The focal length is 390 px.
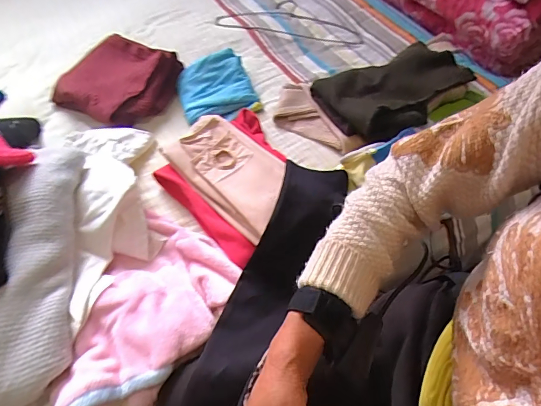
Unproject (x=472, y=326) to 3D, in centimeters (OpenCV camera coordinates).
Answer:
(17.4, 10.6, 33.5)

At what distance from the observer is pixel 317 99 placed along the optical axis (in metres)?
0.768

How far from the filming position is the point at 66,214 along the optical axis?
0.587 m

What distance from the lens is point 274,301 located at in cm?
56.9

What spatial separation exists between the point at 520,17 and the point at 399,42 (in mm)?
244

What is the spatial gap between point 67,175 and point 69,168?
15 millimetres

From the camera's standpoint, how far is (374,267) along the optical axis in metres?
0.361

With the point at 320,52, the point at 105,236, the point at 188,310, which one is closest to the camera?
the point at 188,310

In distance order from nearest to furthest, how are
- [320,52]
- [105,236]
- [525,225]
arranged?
[525,225] → [105,236] → [320,52]

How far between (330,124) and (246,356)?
0.451 metres

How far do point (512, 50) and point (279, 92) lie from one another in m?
0.473

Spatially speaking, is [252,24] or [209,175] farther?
[252,24]

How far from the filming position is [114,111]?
76.8 centimetres

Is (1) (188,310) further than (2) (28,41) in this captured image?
No

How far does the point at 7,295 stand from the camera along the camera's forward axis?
50.5cm

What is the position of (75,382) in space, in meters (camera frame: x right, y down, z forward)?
(-0.237, 0.218, 0.472)

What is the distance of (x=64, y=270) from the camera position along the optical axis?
552 millimetres

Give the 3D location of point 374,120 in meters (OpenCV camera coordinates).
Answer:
(0.188, -0.149, 0.702)

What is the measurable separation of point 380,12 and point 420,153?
0.756 meters

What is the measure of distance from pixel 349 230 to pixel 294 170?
0.298 m

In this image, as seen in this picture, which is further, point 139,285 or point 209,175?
point 209,175

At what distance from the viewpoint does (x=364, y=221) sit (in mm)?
364

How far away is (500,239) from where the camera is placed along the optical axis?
29.4 cm
